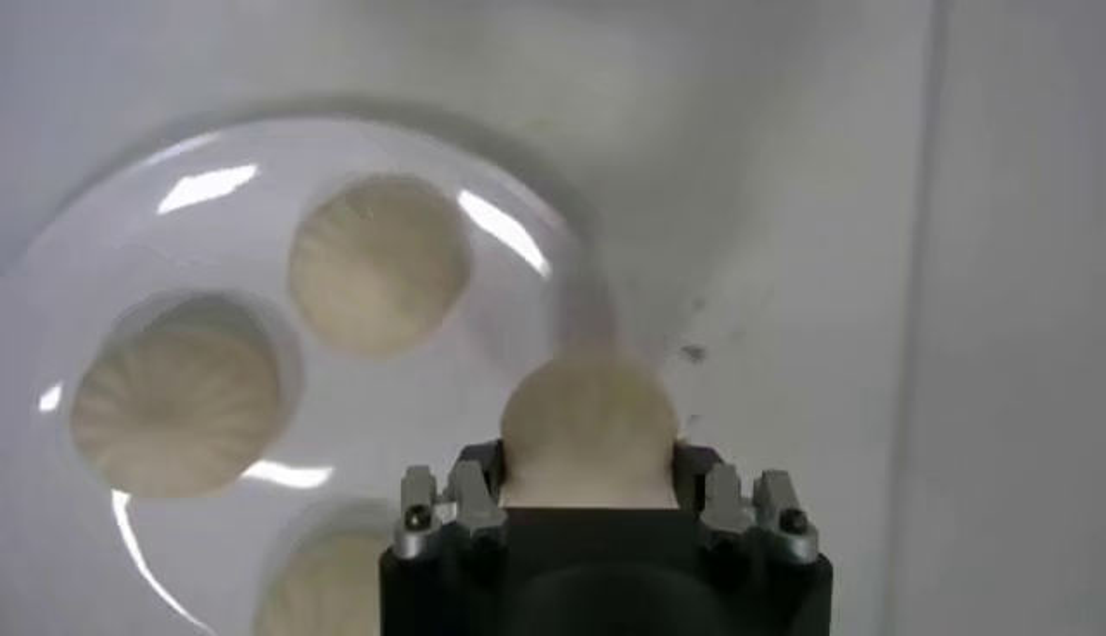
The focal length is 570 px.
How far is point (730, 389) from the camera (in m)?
0.338
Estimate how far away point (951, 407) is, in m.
0.363
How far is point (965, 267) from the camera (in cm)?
36.9
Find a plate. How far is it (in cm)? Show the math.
Location: (208, 190)
Endpoints: (90, 190), (367, 524)
Span in the image = √((367 − 90)² + (524 − 190)²) = 434 px
Physical span ≈ 19.7 cm
Depth = focal length × physical span / span in the image = 570 × 19.7 / 434 = 25.9 cm
